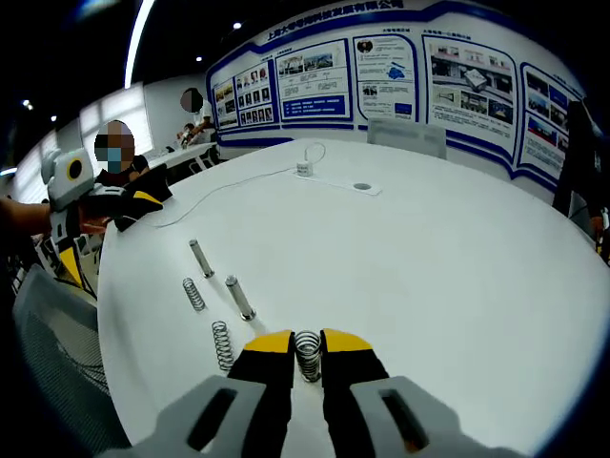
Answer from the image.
* **which farther the spot at column 171, row 163 vs the spring seen at column 306, row 355:** spot at column 171, row 163
* **which farther the spot at column 174, row 94 vs the spot at column 250, row 159:** spot at column 174, row 94
* **which farther the spot at column 253, row 233 vs the spot at column 401, row 110:** spot at column 401, row 110
* **which farther the spot at column 210, row 158 vs the spot at column 376, row 268:** spot at column 210, row 158
* **spatial distance the spot at column 250, row 159 to the spring seen at column 306, row 355 (inches):** 32.7
